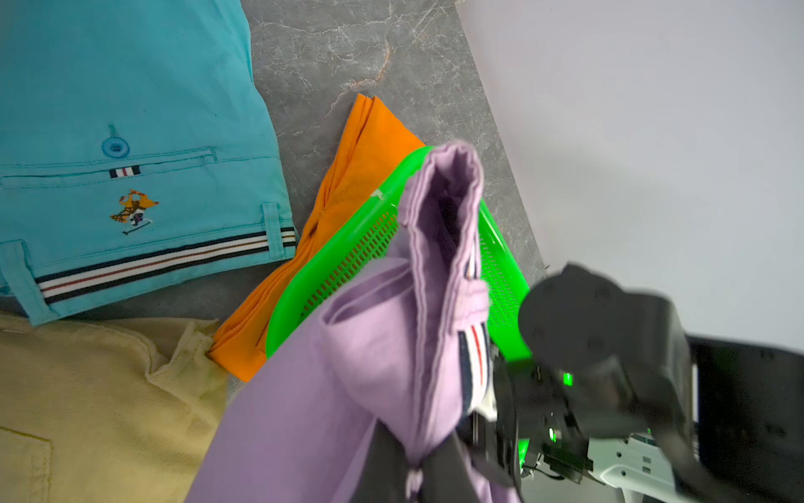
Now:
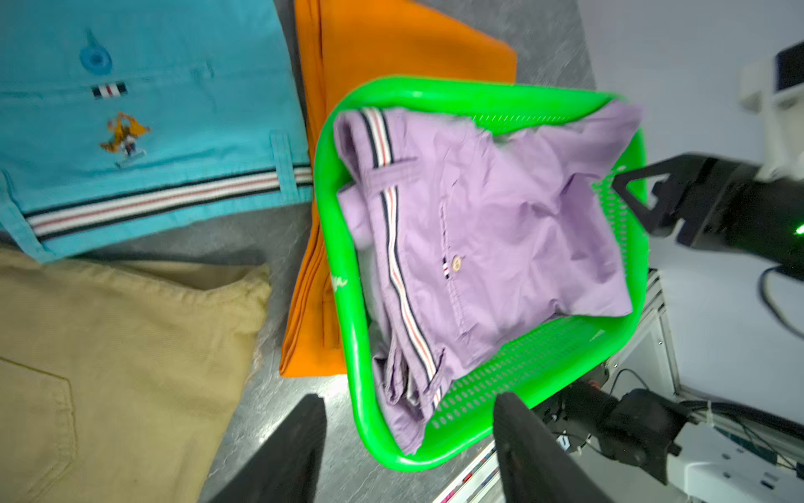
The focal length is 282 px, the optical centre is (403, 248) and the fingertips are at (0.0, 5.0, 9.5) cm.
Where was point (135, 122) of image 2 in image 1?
[146, 197]
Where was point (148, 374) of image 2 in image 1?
[133, 430]
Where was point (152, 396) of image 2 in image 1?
[134, 453]
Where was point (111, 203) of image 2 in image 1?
[117, 266]
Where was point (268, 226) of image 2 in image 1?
[251, 282]
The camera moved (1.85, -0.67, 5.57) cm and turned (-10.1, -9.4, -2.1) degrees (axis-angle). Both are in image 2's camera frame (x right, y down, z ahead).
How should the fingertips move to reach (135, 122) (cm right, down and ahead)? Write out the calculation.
In image 1: (146, 197)
Lens distortion: small
With the camera's turn undone = (146, 197) rotated by (10.1, 9.4, 2.1) degrees = (213, 145)
Parallax in x = 213 - 135 = 78 px
Pixels from centre = 213 - 403 = -190 px
Depth = (focal length * move right - pixels from centre * move ahead) / parallax = (282 * 1.85 - (-190) * 5.57) / 78 = (521.7 - (-1058.3)) / 78 = 1580 / 78 = 20.3 cm
Right of the camera ≈ -19.3 cm
Down from the camera ≈ -8.5 cm
Offset = (right, down, depth) - fingertips = (-19.3, -8.5, 20.3) - (0.0, 5.0, 9.5) = (-19.3, -13.5, 10.8) cm
Between the fingers? no
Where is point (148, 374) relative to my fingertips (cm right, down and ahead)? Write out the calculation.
In image 1: (133, 430)
Lens distortion: small
With the camera's turn undone = (133, 430) rotated by (10.1, 9.4, 2.1) degrees = (223, 342)
Parallax in x = 223 - 148 = 75 px
Pixels from centre = 223 - 403 = -180 px
Depth = (focal length * move right - pixels from centre * move ahead) / parallax = (282 * 1.85 - (-180) * 5.57) / 75 = (521.7 - (-1002.6)) / 75 = 1524.3 / 75 = 20.3 cm
Right of the camera ≈ -18.4 cm
Down from the camera ≈ 8.5 cm
Offset = (right, down, depth) - fingertips = (-18.4, 8.5, 20.3) - (0.0, 5.0, 9.5) = (-18.4, 3.5, 10.8) cm
Between the fingers? no
